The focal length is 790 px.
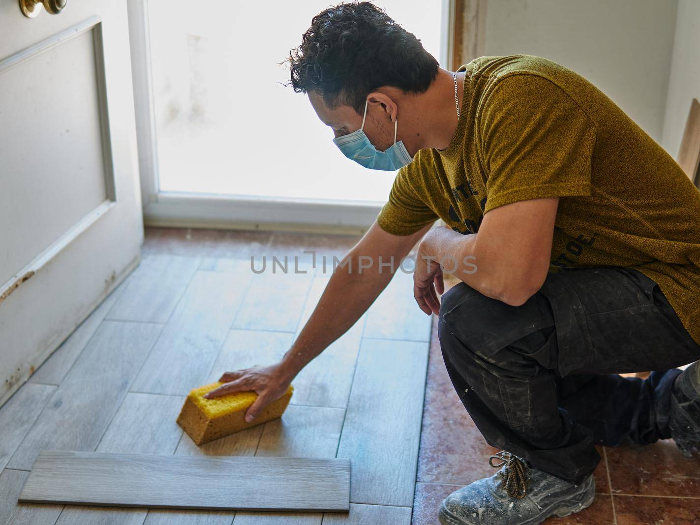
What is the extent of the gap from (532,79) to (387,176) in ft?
5.41

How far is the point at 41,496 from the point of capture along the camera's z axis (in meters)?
1.67

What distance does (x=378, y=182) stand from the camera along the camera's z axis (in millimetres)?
2950

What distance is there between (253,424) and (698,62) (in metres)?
1.47

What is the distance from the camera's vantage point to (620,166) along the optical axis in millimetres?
1360

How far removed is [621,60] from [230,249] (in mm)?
1471

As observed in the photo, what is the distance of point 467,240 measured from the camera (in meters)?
1.40

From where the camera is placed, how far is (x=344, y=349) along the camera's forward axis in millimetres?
2272

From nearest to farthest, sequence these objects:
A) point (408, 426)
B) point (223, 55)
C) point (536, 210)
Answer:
point (536, 210)
point (408, 426)
point (223, 55)

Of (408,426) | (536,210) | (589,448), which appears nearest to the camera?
(536,210)

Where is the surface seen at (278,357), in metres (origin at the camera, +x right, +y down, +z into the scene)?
(-0.20, 0.27, 2.22)

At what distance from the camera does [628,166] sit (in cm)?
136

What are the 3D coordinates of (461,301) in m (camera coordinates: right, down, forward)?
(0.21, 0.07, 1.49)

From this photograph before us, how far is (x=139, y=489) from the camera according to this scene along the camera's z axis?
1.69m

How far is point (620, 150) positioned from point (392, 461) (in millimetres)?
862

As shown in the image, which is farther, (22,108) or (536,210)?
(22,108)

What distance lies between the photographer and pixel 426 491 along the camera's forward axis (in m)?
1.70

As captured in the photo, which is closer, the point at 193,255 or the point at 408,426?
the point at 408,426

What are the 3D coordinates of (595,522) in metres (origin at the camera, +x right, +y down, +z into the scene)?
(0.50, 0.53, 1.59)

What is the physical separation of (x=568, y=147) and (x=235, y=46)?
5.94 feet

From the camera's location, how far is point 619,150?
1.35 metres

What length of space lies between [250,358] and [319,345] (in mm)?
436
